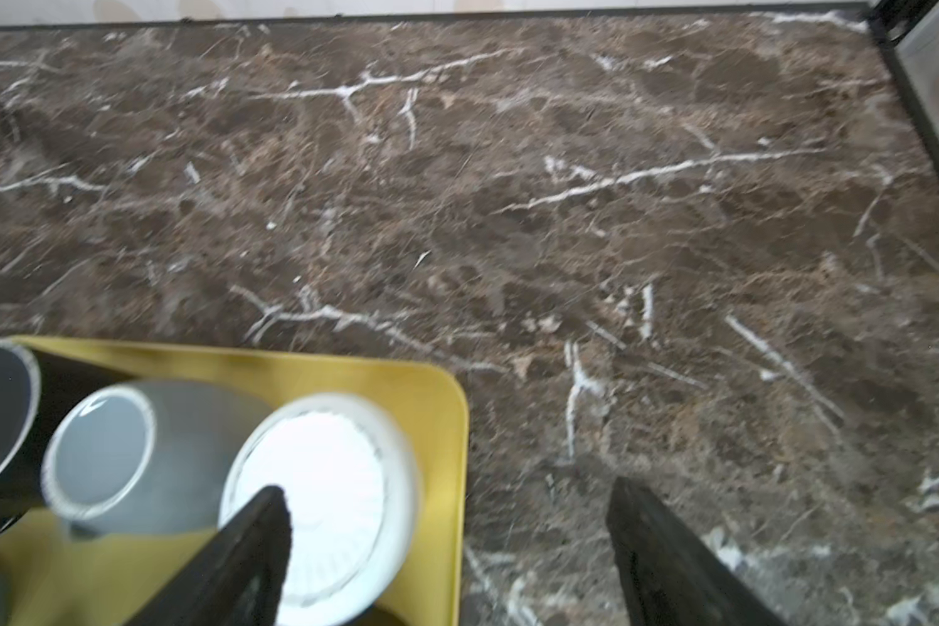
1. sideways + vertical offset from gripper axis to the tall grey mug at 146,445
138 mm to the left and 68 mm down.
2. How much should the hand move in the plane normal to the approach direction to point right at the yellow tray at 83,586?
229 mm to the left and 200 mm down.
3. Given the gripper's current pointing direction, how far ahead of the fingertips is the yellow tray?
90 mm.
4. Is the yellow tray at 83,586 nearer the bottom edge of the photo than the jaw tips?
Yes.
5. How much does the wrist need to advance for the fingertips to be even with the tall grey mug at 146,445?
76 mm.
